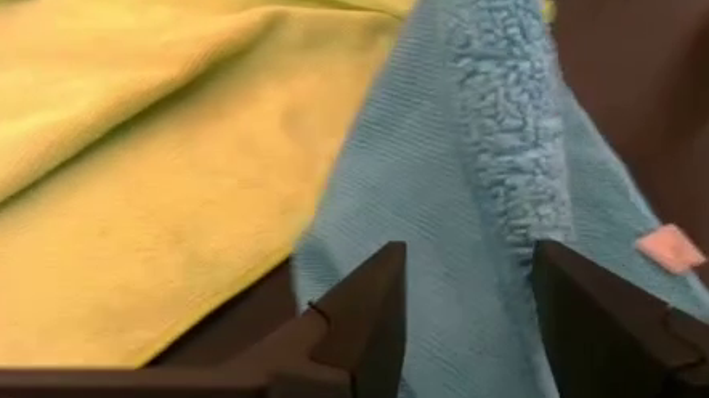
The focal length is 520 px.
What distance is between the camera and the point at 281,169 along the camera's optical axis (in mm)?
221

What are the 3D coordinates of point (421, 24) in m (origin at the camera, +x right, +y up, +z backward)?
(0.018, 0.047, -0.138)

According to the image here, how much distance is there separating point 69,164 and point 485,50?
170 millimetres

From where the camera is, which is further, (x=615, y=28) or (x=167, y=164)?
(x=615, y=28)

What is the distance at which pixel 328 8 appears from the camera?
308mm

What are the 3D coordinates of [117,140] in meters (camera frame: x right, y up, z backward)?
(-0.096, 0.024, -0.224)

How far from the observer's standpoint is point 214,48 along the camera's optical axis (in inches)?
10.01

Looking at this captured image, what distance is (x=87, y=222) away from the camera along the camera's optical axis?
195mm

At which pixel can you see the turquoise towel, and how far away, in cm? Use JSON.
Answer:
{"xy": [498, 122], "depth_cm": 11.9}

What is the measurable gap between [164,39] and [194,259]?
0.123 metres

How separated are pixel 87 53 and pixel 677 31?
1.241ft

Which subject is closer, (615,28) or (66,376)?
(66,376)

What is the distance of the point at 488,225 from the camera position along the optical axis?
12.5cm

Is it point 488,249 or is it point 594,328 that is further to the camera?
point 488,249

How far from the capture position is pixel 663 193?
0.756 ft

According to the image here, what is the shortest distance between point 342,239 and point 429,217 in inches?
1.32

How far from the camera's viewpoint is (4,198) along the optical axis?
196 millimetres

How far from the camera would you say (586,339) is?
7.7 cm
